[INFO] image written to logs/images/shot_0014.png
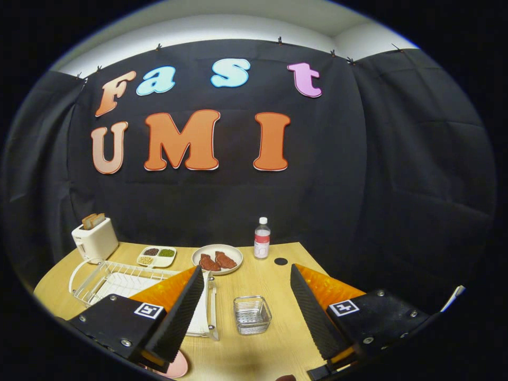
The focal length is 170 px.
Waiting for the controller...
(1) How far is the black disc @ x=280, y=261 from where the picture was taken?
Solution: around 61.8 centimeters
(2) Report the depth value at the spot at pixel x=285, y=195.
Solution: around 78.5 centimeters
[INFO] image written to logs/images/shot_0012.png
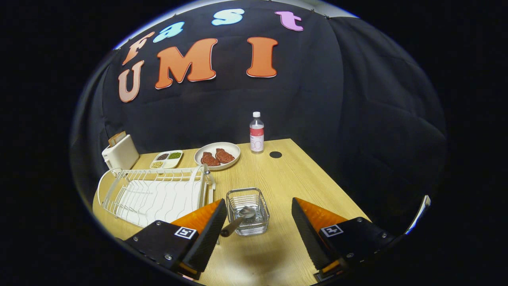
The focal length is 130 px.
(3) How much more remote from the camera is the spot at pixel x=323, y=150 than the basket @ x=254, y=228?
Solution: around 58.7 centimeters
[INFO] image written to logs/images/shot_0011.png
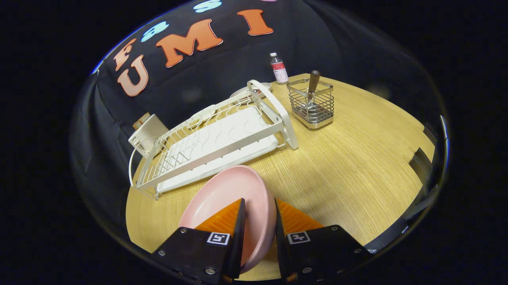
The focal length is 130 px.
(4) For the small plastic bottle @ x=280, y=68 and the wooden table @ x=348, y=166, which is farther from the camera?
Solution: the small plastic bottle
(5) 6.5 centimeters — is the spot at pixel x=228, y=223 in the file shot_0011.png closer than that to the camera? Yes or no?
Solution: no
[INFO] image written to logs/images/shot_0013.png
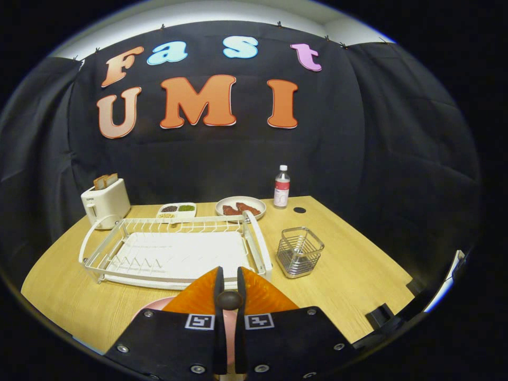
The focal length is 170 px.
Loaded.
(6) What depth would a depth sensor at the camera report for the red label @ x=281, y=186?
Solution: around 67.3 centimeters
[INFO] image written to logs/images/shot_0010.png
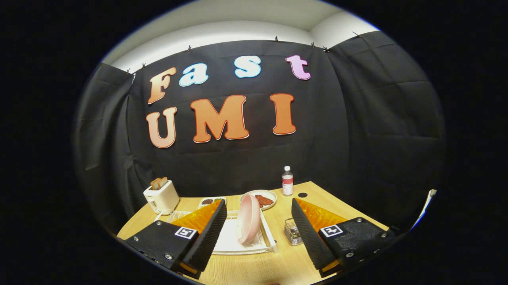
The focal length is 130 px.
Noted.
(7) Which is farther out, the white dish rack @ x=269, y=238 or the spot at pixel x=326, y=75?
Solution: the spot at pixel x=326, y=75
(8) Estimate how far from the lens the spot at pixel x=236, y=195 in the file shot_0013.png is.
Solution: around 84.1 centimeters
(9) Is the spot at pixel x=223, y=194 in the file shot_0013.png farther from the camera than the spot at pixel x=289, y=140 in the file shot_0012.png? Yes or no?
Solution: yes
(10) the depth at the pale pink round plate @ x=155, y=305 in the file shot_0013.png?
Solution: around 19.4 centimeters
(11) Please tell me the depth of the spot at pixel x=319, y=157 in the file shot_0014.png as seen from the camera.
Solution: around 77.3 centimeters
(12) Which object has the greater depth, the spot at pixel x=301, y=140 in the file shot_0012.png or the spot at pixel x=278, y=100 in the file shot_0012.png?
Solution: the spot at pixel x=301, y=140 in the file shot_0012.png
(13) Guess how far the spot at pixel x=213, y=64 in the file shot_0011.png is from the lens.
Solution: around 51.4 centimeters
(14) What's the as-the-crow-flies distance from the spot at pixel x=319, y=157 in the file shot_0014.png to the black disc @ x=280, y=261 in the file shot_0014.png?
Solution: around 55.4 centimeters
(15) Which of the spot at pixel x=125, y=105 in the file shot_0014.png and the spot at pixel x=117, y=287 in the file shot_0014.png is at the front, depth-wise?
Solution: the spot at pixel x=117, y=287 in the file shot_0014.png
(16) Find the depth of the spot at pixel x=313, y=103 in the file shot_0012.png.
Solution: around 65.1 centimeters
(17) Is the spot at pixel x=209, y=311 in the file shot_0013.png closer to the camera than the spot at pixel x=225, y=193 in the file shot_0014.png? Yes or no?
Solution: yes
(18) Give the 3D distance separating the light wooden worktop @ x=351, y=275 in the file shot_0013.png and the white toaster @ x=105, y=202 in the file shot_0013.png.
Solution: around 75.4 centimeters
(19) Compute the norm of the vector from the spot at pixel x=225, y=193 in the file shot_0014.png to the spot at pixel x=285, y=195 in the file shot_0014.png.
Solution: around 26.8 centimeters
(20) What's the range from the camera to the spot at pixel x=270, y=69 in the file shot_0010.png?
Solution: around 71.3 centimeters
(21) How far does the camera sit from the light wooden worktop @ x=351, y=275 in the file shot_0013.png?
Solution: around 33.1 centimeters
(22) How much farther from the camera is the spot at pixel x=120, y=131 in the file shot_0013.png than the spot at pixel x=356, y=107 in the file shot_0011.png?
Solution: 30.9 centimeters
